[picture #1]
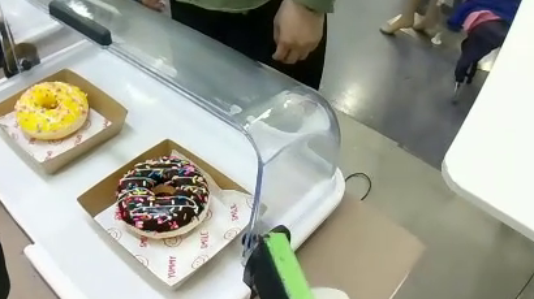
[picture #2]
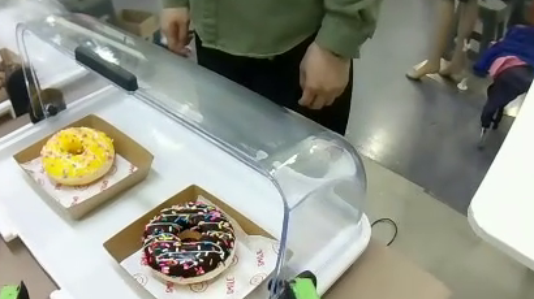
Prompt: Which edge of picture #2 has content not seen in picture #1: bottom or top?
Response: top

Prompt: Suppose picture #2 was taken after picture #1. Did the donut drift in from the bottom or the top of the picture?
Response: the top

